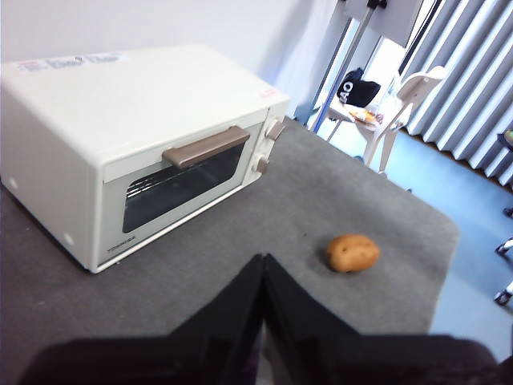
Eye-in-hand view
the small brown potato at pixel x=351, y=252 est. width: 0.060 m
Euclidean distance the small brown potato at pixel x=351, y=252 to the tan handle at pixel x=184, y=156: 0.326 m
est. length of the small brown potato at pixel x=351, y=252: 0.088 m
